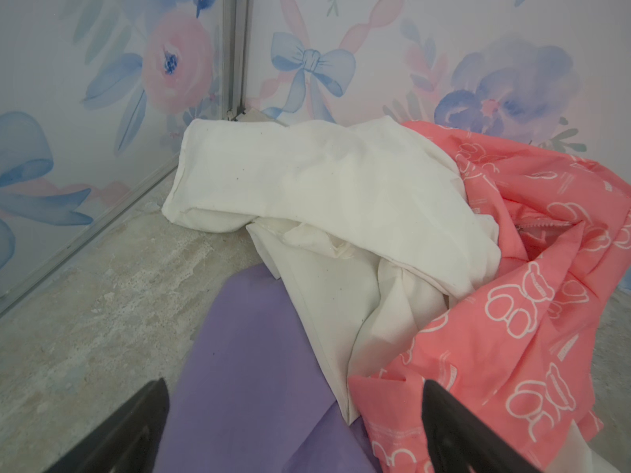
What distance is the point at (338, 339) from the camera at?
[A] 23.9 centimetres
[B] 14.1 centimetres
A
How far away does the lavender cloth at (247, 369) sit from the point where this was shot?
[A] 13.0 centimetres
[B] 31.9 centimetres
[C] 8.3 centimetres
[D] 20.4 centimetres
D
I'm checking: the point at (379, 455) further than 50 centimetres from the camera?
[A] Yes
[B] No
B
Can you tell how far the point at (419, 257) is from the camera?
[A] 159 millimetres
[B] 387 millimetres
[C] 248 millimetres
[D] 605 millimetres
C
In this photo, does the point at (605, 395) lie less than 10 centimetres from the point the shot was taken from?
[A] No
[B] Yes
A
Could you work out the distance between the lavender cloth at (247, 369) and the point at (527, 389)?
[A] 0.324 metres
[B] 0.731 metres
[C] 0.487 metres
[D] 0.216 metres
D
